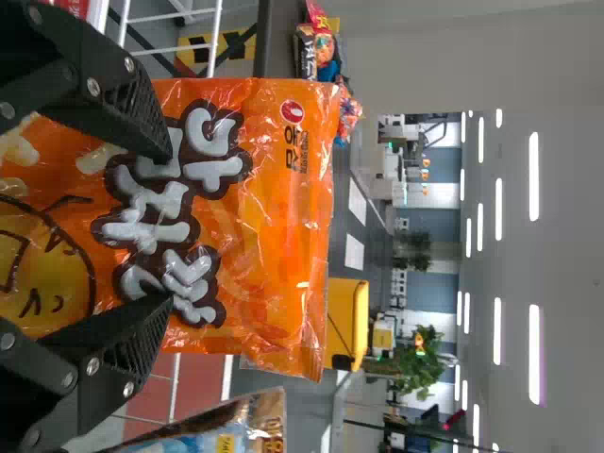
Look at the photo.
Query: I want to know how far the spot at (562, 40) is from the camera.
Result: 143 centimeters.
Query: I want to know how far the spot at (299, 76) is from the camera.
Result: 120 centimeters.
Query: I want to know how far the spot at (448, 14) is from the camera.
Result: 139 centimeters.
Query: I want to know how far the spot at (479, 68) is from the camera.
Result: 165 centimeters.
Query: I want to know how far the spot at (451, 87) is from the camera.
Result: 182 centimeters.
Query: I want to know how far the spot at (228, 42) is from the camera.
Result: 167 centimeters.
Query: I'd like to know the distance between the spot at (228, 42) and the spot at (299, 76).
Result: 67 centimeters.
